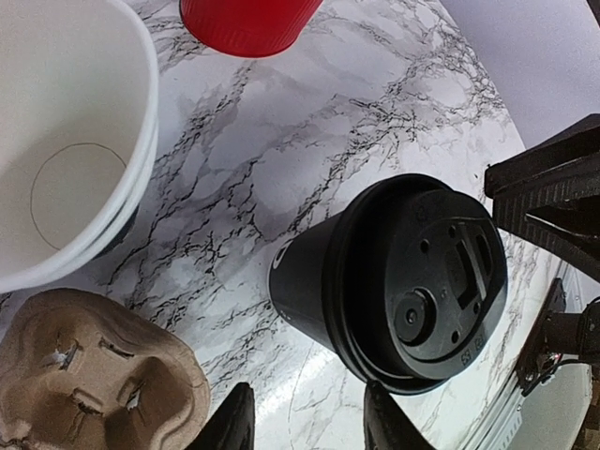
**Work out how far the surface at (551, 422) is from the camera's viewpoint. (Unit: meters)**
0.399 m

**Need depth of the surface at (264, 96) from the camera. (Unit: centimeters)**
21.8 cm

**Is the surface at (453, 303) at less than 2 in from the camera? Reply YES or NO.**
NO

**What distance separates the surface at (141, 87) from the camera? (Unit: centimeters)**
6.5 cm

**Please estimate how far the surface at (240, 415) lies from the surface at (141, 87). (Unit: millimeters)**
88 mm

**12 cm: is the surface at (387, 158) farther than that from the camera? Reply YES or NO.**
YES

